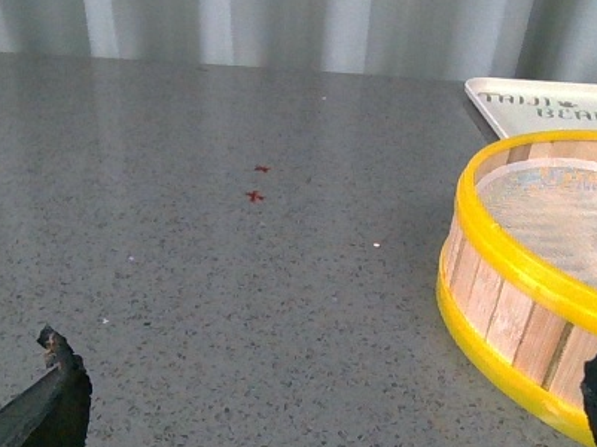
* **real distance the spot at pixel (x=581, y=36) to the spot at pixel (x=496, y=69):** 10 centimeters.
* **the spot at pixel (x=222, y=189) z distance from camera:** 43 centimeters.
* **estimated depth of the spot at pixel (x=365, y=406):** 25 centimeters.
